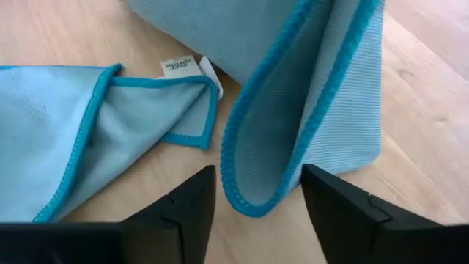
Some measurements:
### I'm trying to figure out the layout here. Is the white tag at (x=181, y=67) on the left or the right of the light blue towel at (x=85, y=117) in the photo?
right

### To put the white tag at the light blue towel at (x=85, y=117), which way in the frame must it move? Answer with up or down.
down

